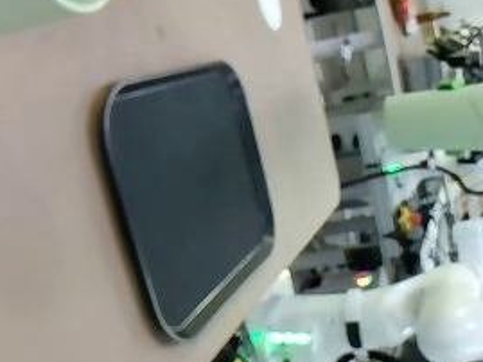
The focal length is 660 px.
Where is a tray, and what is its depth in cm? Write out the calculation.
Location: (189, 198)
Edge pixels: (161, 76), (219, 309)
Size in the image = sqrt((219 - 161)^2 + (309 - 76)^2) = 240 px
True size: about 26.2 cm
Depth = focal length * true size / size in the image = 660 * 26.2 / 240 = 72.0 cm
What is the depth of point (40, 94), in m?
0.49
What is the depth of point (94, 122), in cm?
55.8
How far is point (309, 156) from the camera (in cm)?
114.3
